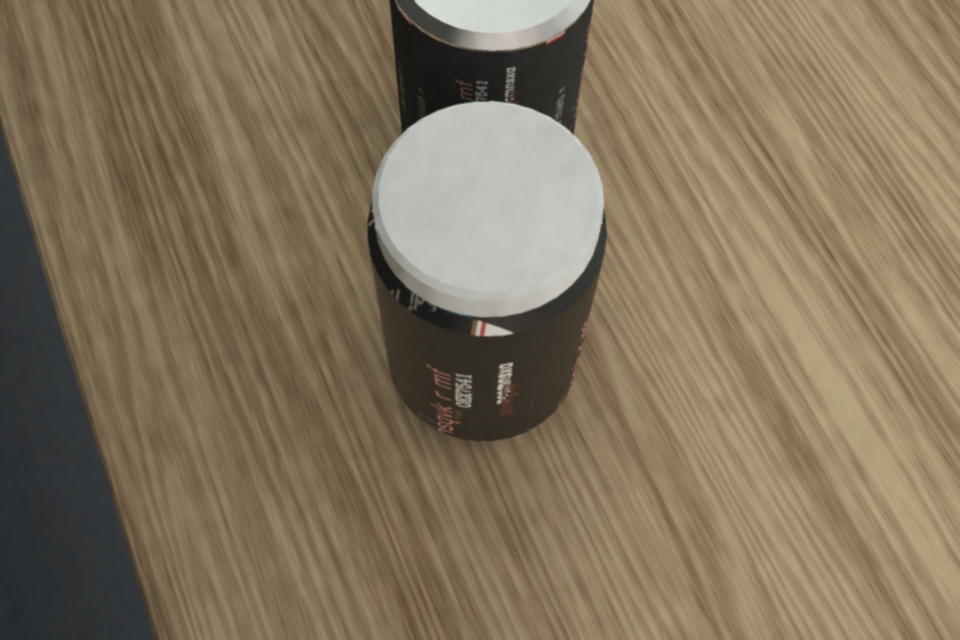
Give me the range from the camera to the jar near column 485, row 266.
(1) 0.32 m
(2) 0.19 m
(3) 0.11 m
1
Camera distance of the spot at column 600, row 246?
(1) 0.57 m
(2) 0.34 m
2
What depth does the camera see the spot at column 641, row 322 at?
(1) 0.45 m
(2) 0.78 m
1
